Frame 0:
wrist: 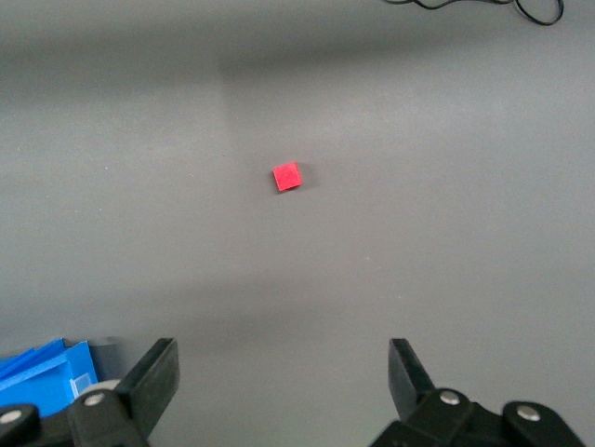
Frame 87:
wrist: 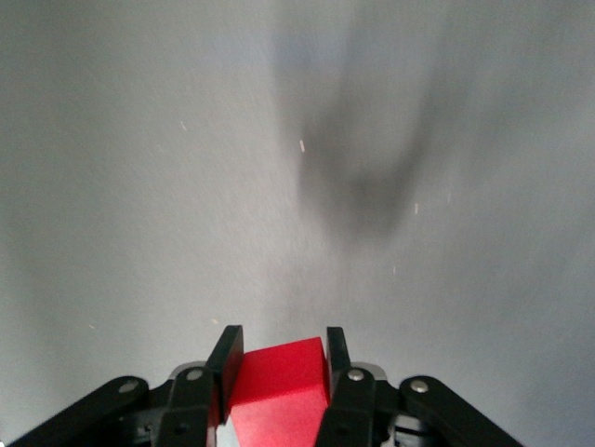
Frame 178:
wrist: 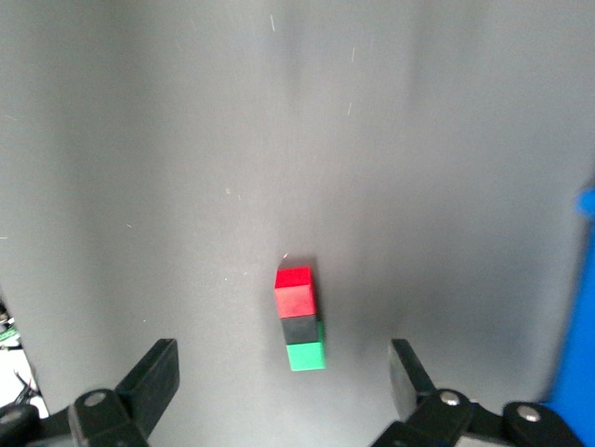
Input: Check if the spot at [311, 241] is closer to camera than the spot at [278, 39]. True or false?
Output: false
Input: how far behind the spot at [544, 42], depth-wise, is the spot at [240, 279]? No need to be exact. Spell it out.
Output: eight centimetres
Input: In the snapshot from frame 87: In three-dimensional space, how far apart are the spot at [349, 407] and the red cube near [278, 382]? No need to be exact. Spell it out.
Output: five centimetres
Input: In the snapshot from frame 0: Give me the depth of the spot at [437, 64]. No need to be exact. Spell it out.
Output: fifty-five centimetres
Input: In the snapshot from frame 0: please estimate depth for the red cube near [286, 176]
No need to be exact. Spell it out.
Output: fifty-seven centimetres
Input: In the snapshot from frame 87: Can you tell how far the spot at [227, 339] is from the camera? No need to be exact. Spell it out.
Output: fourteen centimetres
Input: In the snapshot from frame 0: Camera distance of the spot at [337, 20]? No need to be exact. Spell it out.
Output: fifty-four centimetres
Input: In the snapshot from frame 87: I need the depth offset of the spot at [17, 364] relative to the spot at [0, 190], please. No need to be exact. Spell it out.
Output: nine centimetres
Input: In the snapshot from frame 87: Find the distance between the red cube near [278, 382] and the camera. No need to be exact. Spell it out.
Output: thirteen centimetres
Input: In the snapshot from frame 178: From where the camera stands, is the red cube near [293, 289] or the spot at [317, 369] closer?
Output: the red cube near [293, 289]
